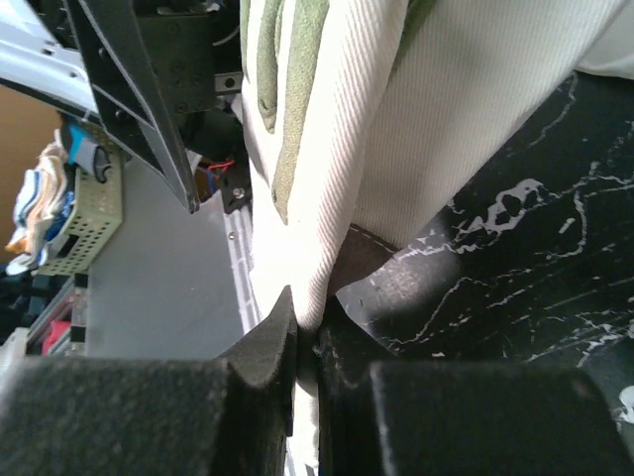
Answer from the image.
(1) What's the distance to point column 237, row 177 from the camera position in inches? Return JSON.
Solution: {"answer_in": 18.7}
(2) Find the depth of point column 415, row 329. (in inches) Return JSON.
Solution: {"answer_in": 11.0}
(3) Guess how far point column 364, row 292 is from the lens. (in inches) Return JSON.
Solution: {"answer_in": 12.5}
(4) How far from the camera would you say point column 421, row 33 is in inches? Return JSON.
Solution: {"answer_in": 4.0}
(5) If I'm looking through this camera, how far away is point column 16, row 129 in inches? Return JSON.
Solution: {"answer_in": 34.5}
